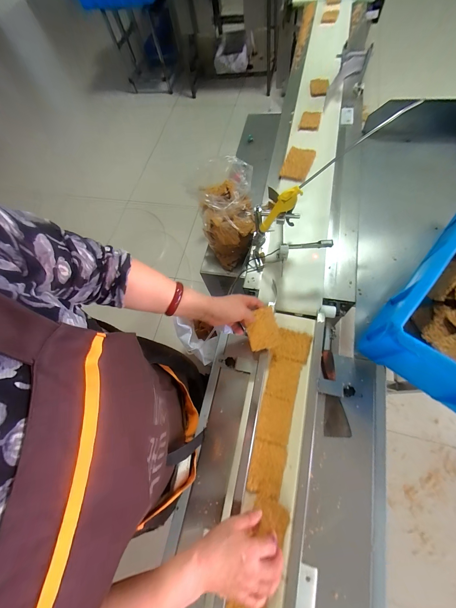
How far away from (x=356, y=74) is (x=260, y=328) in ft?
3.656

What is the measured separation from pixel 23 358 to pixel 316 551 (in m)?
0.581

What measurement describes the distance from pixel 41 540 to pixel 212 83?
273.0cm

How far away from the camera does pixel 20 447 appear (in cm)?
14.9

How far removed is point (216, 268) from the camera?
82.2cm

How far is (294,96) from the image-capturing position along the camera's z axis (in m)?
0.992

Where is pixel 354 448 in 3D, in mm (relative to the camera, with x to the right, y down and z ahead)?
(260, 296, 491)

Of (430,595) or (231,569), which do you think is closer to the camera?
(231,569)

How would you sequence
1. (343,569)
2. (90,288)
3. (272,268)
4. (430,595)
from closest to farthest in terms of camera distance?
(90,288), (343,569), (272,268), (430,595)

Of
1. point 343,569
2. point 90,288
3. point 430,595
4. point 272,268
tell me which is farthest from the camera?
point 430,595

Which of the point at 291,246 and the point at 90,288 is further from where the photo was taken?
the point at 291,246

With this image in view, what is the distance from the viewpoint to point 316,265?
2.134ft

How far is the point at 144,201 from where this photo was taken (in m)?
1.722

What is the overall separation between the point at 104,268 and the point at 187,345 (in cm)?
75.2

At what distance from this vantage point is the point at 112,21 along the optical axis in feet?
4.825

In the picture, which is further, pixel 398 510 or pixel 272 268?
pixel 398 510

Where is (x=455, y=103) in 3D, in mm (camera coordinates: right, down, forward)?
(694, -611, 731)

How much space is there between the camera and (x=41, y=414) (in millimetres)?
160

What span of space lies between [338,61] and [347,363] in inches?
43.09

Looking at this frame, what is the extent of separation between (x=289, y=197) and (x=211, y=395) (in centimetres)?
50.3

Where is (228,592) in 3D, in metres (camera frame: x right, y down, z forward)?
(0.000, 0.434, 0.360)

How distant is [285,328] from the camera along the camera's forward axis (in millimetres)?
597

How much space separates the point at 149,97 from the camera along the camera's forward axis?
6.762 feet
